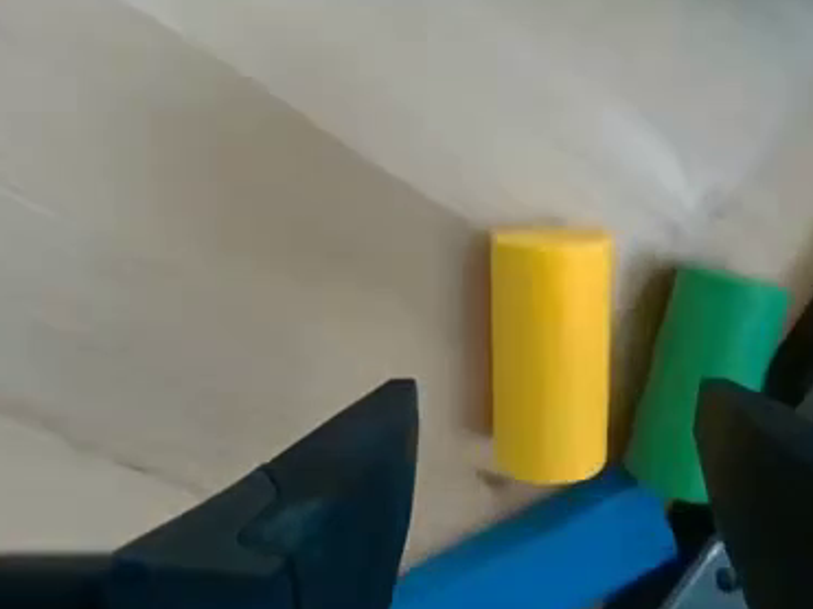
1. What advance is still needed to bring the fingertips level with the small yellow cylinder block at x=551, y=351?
The small yellow cylinder block at x=551, y=351 is 6.2 centimeters ahead.
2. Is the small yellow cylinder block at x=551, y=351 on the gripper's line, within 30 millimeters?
Yep.
